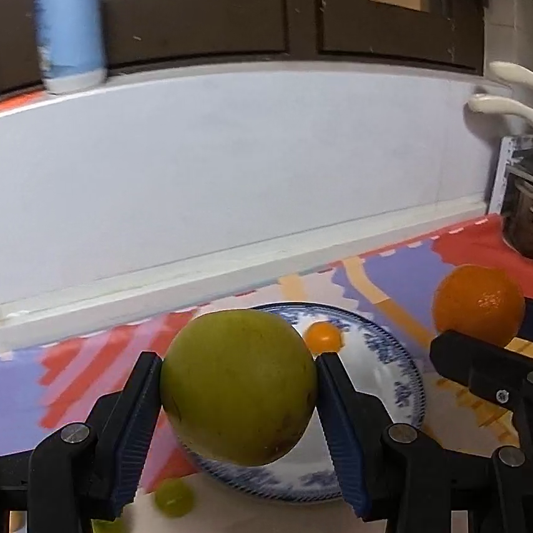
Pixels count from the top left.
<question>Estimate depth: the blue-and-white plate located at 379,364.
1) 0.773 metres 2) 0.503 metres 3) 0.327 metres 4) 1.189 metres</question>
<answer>3</answer>
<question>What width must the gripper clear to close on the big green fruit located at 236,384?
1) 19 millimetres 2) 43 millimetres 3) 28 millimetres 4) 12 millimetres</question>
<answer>2</answer>
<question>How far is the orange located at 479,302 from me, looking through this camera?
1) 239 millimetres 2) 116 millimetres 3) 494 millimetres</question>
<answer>2</answer>
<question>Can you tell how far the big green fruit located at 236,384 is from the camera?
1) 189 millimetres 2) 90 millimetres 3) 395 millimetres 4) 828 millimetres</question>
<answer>2</answer>
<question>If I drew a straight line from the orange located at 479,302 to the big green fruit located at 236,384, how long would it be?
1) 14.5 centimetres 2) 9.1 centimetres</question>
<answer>2</answer>
